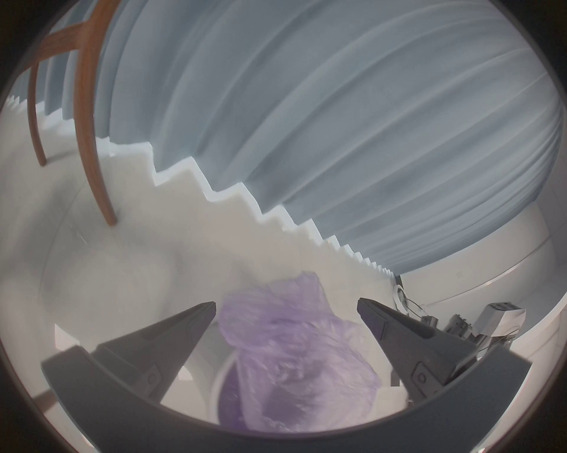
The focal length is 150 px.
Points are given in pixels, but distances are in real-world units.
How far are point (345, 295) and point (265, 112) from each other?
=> 913 mm.
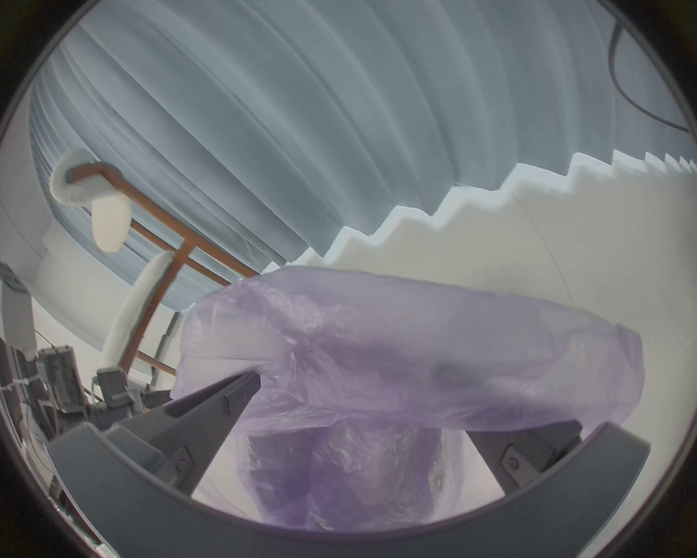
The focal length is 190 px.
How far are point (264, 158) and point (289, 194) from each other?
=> 121 mm.
